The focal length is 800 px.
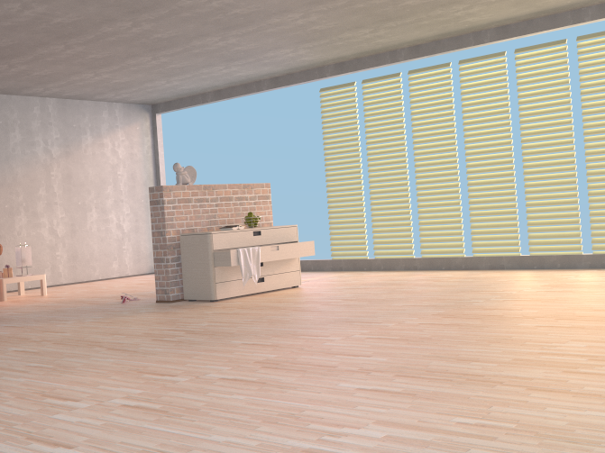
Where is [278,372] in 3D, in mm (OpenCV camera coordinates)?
(-111, 663, 3652)

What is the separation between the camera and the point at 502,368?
11.1 feet

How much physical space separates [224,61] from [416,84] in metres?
2.14

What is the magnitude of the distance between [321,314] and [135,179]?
6501mm

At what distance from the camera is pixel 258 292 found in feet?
24.2

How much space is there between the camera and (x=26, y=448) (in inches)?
105

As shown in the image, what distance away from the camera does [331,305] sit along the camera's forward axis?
6.10m

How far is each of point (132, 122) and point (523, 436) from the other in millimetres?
9800

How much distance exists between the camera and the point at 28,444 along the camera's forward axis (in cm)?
272

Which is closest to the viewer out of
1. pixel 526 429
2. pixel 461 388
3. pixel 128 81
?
pixel 526 429

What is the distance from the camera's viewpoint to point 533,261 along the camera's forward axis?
797 centimetres

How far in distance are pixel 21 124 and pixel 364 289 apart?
5421 mm

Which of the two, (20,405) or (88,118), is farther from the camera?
(88,118)

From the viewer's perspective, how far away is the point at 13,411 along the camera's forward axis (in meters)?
3.24

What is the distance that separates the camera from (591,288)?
19.7 feet

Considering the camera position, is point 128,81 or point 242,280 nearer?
point 242,280

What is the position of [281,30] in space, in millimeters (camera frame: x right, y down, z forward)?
(-197, -1866, 7543)

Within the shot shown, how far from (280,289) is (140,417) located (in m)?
4.77

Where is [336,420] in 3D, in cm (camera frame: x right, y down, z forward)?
(12, 66, 275)

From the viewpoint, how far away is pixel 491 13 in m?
7.47

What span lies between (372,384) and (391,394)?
0.21 meters

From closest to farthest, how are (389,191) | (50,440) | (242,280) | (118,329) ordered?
(50,440) < (118,329) < (242,280) < (389,191)

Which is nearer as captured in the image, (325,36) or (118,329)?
(118,329)
